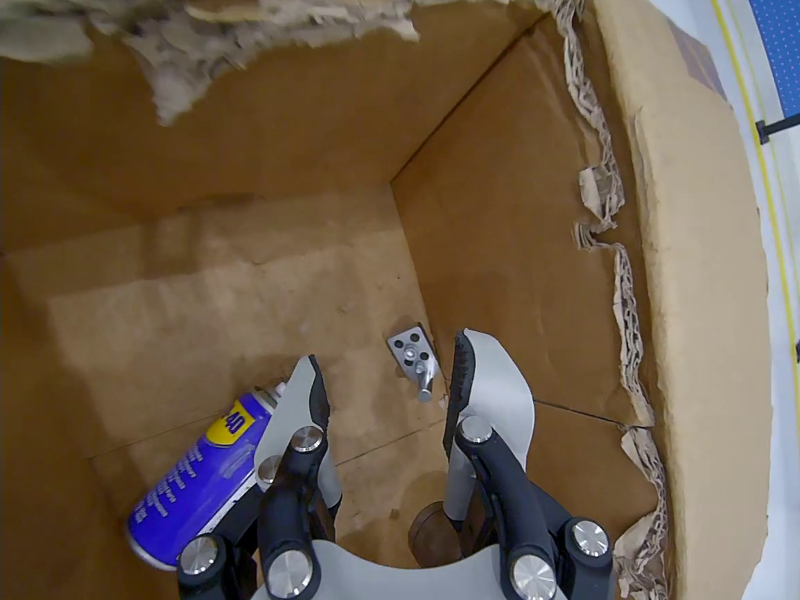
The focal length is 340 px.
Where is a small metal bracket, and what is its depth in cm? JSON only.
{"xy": [411, 348], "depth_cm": 22.6}
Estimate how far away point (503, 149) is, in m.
0.135
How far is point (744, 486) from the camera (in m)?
0.153
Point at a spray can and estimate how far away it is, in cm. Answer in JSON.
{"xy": [186, 505], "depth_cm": 15.6}
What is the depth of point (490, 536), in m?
0.074
